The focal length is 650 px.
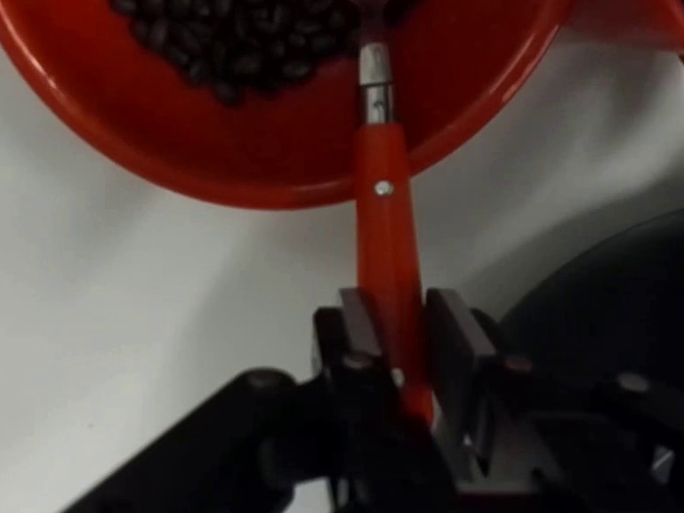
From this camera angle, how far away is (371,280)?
169 millimetres

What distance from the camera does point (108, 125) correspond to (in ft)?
0.573

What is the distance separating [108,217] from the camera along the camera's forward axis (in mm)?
234

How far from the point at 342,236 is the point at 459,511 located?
17.1 cm

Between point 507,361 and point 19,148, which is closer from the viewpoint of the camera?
point 507,361

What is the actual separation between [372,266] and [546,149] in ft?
0.373

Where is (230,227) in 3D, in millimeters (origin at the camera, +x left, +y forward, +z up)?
(42, 243, 11)

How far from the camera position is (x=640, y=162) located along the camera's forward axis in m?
0.260

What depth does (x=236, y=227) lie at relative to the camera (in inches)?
9.56

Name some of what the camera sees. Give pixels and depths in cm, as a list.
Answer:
- dark beans [231,19]: 21.5 cm
- red handle [385,223]: 17.3 cm
- wide red-orange bowl [258,160]: 20.3 cm

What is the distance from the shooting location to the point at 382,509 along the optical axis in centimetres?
8.5

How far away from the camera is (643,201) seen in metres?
0.266

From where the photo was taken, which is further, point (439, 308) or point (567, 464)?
point (439, 308)

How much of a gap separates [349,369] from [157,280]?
0.139 metres

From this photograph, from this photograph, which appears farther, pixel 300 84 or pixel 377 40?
pixel 300 84

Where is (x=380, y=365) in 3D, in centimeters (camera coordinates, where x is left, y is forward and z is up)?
(-0.7, 13.0, -2.2)

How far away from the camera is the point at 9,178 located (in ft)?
0.731

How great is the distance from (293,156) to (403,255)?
0.057 m
